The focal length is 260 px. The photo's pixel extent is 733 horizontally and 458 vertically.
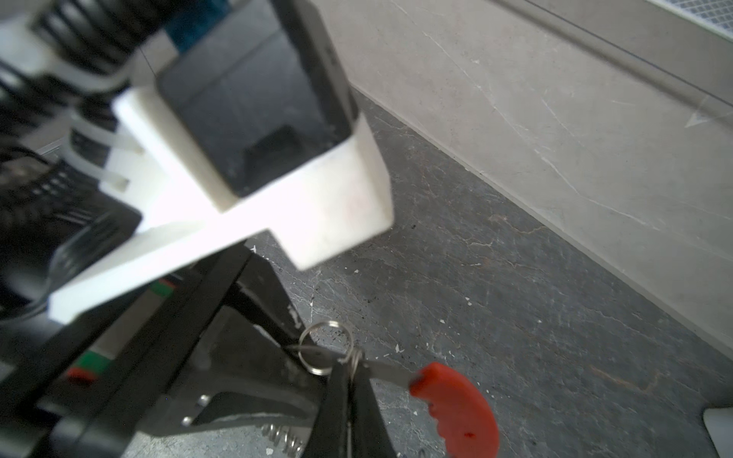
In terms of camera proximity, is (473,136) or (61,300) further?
(473,136)

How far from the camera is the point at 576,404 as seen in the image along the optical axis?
0.339 metres

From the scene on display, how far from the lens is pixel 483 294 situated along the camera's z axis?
1.274 ft

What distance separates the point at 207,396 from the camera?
87 mm

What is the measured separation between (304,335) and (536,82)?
1.461 ft

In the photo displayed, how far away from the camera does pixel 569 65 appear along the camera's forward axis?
1.089ft

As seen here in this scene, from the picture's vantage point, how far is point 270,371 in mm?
97

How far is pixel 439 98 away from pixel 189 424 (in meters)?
0.526

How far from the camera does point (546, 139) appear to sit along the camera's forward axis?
39.8cm

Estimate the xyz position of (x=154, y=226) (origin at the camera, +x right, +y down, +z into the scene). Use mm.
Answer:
(-57, -1, 74)

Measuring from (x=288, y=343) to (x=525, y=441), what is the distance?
0.369m

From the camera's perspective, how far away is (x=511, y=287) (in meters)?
0.399

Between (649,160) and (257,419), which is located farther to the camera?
(649,160)

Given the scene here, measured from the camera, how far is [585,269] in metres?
0.429

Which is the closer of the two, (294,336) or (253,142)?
(253,142)

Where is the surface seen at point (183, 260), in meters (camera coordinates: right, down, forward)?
(-0.040, 0.007, 0.060)

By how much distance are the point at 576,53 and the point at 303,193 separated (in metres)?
0.443
